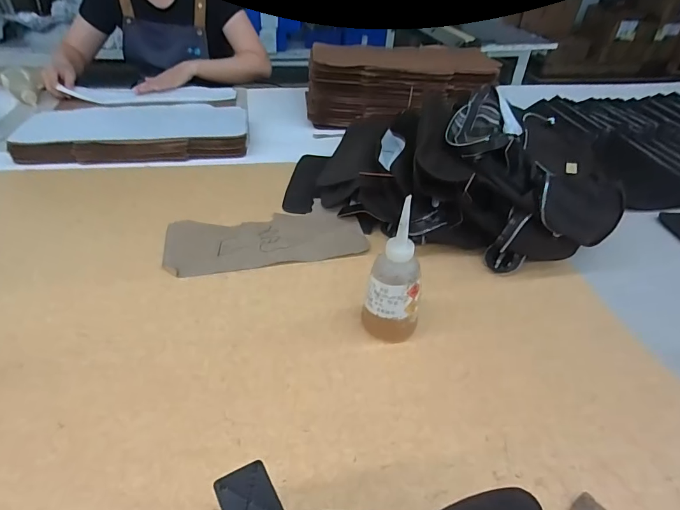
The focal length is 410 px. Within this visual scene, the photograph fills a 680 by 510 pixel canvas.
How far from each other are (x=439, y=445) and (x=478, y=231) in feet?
1.088

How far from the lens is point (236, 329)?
48.7 centimetres

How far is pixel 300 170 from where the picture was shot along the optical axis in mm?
791

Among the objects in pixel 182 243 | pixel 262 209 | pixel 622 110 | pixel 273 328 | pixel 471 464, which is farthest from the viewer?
pixel 622 110

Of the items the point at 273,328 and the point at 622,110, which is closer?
the point at 273,328

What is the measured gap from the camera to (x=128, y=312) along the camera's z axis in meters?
0.502

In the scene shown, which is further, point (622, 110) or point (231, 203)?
point (622, 110)

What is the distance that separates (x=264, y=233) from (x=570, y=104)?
89.0 cm

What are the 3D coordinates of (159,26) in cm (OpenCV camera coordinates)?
(-54.0, -68.2, 121.9)

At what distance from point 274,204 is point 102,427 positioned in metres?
0.419

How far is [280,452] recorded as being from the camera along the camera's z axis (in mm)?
372

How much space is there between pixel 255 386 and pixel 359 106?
2.420 feet

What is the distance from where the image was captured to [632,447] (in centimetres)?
38.5

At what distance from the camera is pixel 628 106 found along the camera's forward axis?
1063mm

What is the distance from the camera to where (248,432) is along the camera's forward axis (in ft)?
1.274

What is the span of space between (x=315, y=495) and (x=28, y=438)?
0.268m

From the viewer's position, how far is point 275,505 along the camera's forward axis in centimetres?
19.1

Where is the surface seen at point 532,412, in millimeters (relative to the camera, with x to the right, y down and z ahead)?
(197, 161, 418)

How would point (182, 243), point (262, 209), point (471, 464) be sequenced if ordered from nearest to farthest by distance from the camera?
point (471, 464)
point (182, 243)
point (262, 209)

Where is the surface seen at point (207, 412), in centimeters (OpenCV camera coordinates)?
(-13.1, 15.5, 40.2)

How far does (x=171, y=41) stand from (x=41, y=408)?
1.183m

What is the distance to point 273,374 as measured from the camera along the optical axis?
1.438ft

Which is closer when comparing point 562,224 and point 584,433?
point 584,433
